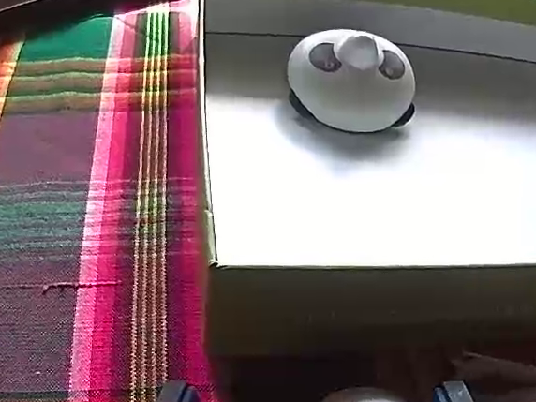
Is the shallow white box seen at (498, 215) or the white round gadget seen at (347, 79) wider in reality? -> the shallow white box
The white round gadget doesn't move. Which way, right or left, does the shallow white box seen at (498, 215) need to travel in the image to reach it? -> left
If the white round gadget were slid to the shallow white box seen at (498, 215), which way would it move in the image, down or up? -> down
